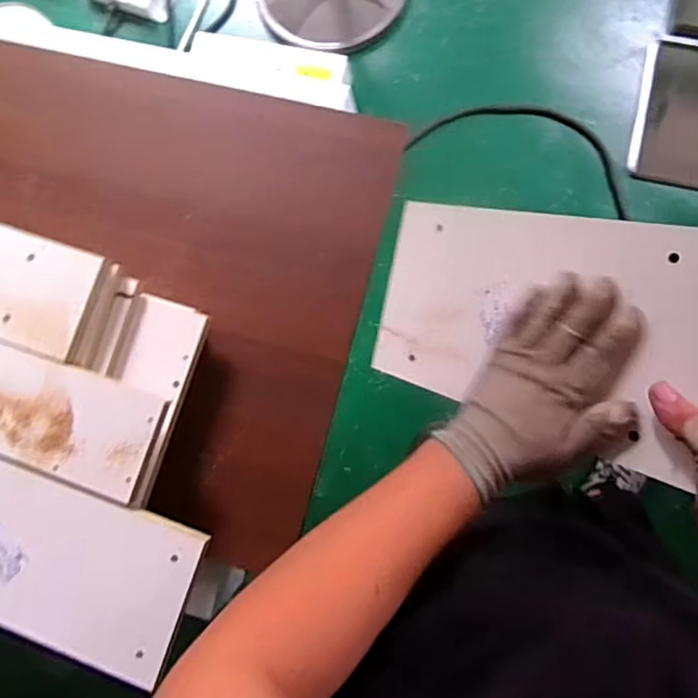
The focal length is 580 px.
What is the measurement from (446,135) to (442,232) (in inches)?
37.92

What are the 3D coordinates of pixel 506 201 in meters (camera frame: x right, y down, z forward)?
(0.413, -0.386, 1.456)

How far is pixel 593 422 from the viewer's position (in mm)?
430

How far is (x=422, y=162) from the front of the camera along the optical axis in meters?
1.439

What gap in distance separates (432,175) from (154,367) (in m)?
0.986

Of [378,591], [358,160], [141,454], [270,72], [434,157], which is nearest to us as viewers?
[378,591]

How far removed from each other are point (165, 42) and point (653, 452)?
1.688 meters

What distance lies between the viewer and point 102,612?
62.5 cm

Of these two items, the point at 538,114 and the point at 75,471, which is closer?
the point at 75,471

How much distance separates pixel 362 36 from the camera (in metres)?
1.488

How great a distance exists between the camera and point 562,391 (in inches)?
17.26

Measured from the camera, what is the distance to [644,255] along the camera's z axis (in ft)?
1.394

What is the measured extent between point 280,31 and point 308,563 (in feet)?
4.925

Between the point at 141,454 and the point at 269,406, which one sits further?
the point at 269,406

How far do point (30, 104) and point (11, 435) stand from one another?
459mm

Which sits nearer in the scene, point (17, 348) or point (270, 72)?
point (17, 348)

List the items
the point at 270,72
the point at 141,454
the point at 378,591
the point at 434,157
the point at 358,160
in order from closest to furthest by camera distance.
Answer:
the point at 378,591, the point at 141,454, the point at 358,160, the point at 270,72, the point at 434,157

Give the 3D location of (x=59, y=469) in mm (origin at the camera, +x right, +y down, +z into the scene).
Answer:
(-296, 120, 635)

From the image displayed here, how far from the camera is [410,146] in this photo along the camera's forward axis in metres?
1.431

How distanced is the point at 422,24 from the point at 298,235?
43.37 inches

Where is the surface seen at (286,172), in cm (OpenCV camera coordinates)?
(-7.8, -22.7, 72.8)

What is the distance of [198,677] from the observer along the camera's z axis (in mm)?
357

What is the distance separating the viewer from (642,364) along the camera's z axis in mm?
429
